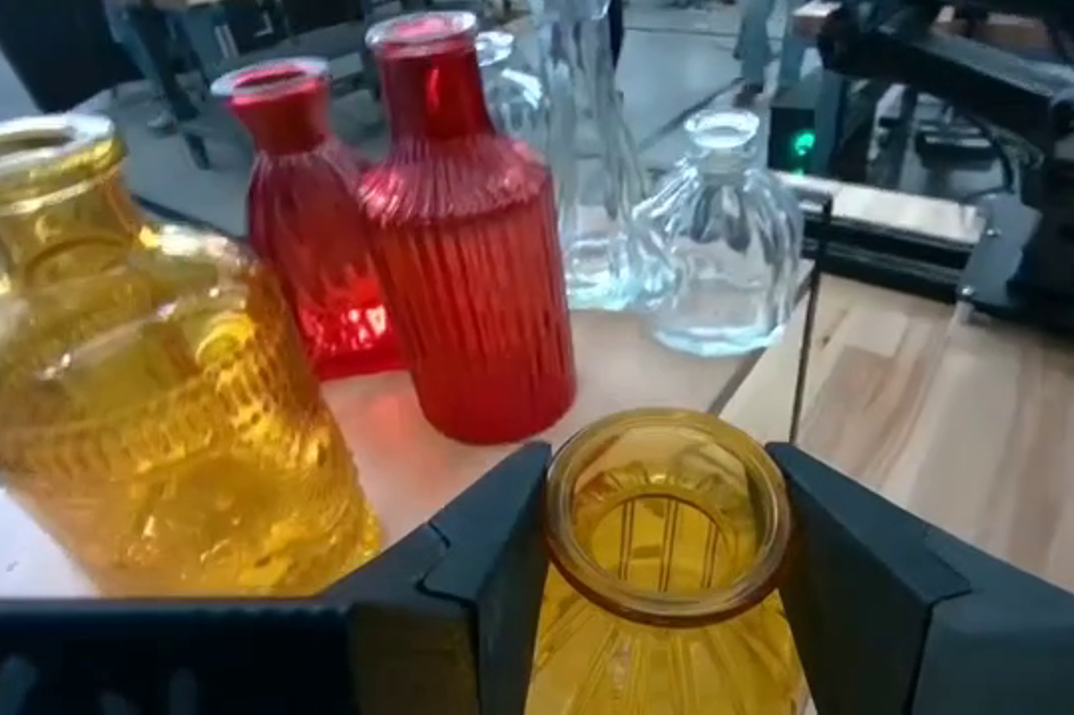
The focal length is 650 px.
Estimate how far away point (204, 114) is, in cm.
325.9
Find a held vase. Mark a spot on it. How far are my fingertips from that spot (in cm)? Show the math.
Where the fingertips would meet: at (667, 475), depth ~ 11.0 cm
Held vase: at (662, 556), depth ~ 9.7 cm
Ahead = object depth - fingertip depth = 9.7 - 11.0 = -1.3 cm
Right of the fingertips ~ -0.2 cm
Down from the fingertips ~ 1.0 cm
Distance = sqrt(ahead**2 + right**2 + down**2) = sqrt((-1.3)**2 + (-0.2)**2 + 1.0**2) = 1.7 cm
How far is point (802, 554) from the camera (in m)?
0.089
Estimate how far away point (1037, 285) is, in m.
0.481
